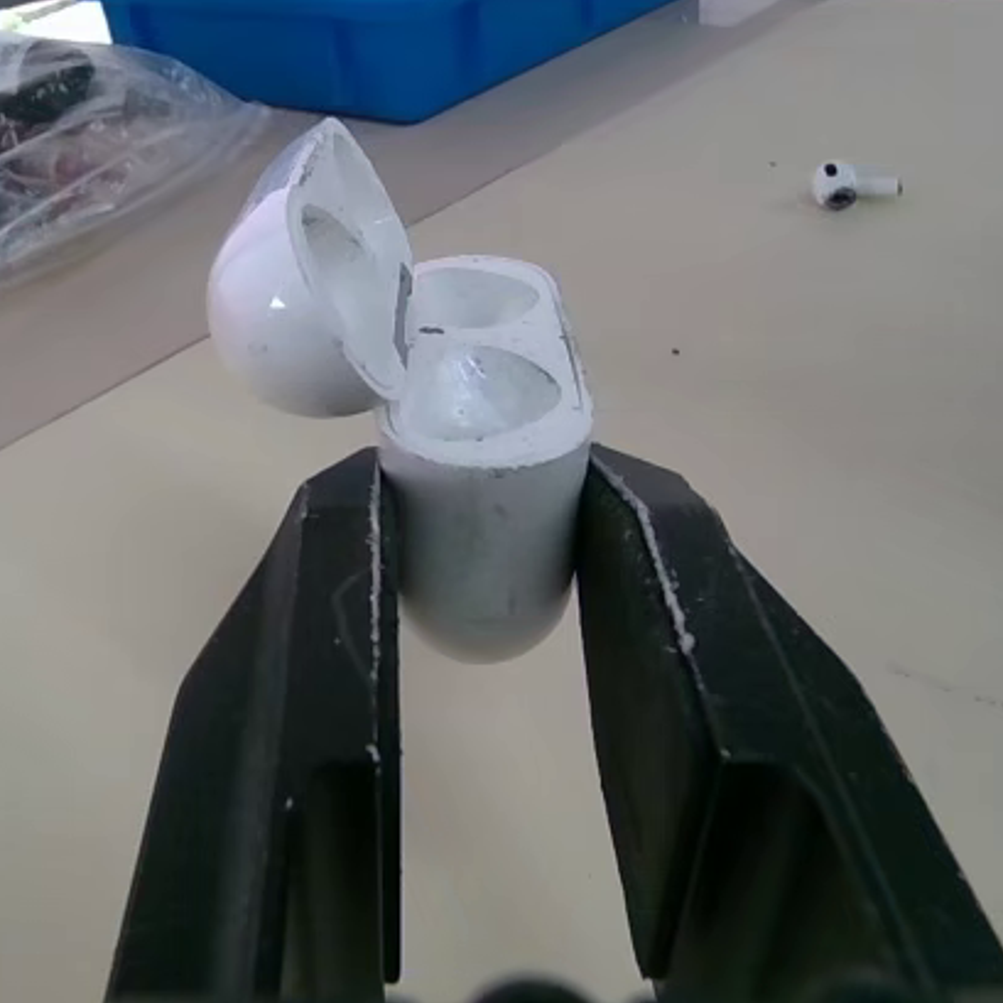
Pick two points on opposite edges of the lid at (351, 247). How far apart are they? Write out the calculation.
Actual size ≈ 2.5 cm
Edge pixels: (306, 135), (404, 378)
Size in the image = √((404 − 306)² + (378 − 135)²) = 262 px
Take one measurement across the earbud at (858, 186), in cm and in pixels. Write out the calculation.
Actual size ≈ 3.1 cm
Edge pixels: (812, 186), (901, 186)
Size in the image = 901 − 812 = 89 px
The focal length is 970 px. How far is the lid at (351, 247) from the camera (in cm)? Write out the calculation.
Depth = focal length × actual size / size in the image = 970 × 2.5 / 262 = 9.3 cm
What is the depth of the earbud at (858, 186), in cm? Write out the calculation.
Depth = focal length × actual size / size in the image = 970 × 3.1 / 89 = 33.8 cm
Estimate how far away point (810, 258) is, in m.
0.296
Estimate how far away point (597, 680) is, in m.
0.084
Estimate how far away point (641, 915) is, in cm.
7.0
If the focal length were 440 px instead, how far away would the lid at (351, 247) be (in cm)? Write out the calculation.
Depth = focal length × actual size / size in the image = 440 × 2.5 / 262 = 4.2 cm
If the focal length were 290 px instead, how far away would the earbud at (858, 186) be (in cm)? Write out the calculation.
Depth = focal length × actual size / size in the image = 290 × 3.1 / 89 = 10.1 cm
